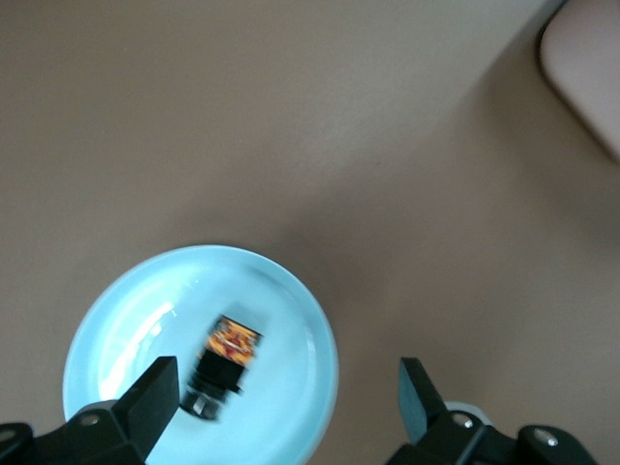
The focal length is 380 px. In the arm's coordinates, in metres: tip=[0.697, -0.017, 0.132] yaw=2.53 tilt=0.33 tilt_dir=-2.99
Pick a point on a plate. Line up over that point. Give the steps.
Plate: pixel (160, 309)
Where the gripper would land: (259, 341)
Gap right in the image ≈ -0.073 m
Gap up in the image ≈ 0.027 m
Image right, in the arm's axes = (cos(yaw), sin(yaw)) = (cos(2.53), sin(2.53)) = (-0.819, 0.574)
Image up, in the arm's axes = (-sin(yaw), cos(yaw)) = (-0.574, -0.819)
Move = gap right × image right + gap up × image up = -0.073 × (-0.819, 0.574) + 0.027 × (-0.574, -0.819) = (0.044, -0.064) m
Target = tip + move = (0.697, -0.017) + (0.044, -0.064) = (0.741, -0.081) m
Length of the move = √(0.044² + (-0.064)²) = 0.078 m
Already lined up (within 0.02 m)? 0.078 ≥ 0.02, so no
